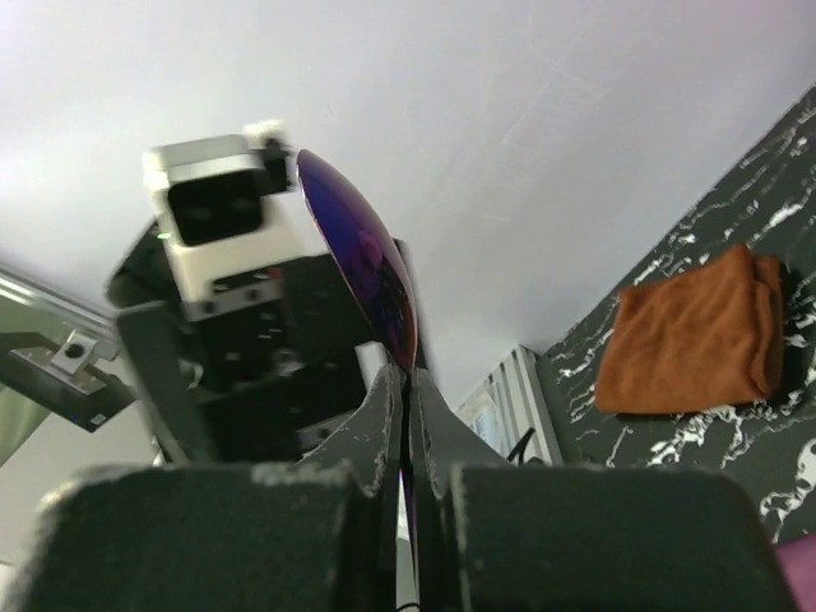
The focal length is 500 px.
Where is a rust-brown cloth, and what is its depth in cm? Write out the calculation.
Pixel: (695, 343)
Endpoints: (615, 329), (782, 329)
Size in pixels = 782 - 615 = 167 px
Real size ≈ 16.5 cm
Distance = focal length · real size / size in pixels = 500 · 16.5 / 167 = 49.4 cm
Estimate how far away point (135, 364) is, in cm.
20.0
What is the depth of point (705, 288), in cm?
46.3
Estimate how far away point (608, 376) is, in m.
0.524
